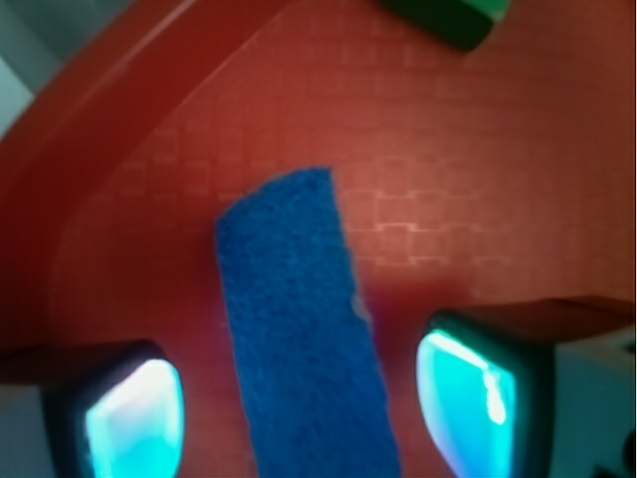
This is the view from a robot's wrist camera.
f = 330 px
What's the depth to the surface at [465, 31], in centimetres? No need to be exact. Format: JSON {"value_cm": 8}
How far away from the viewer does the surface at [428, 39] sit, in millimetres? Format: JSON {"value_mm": 83}
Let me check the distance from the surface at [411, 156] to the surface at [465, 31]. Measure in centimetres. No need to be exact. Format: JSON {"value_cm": 3}
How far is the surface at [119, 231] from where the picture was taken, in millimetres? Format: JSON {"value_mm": 78}
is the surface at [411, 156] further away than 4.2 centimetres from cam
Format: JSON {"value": true}
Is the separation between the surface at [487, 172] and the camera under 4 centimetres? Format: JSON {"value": false}
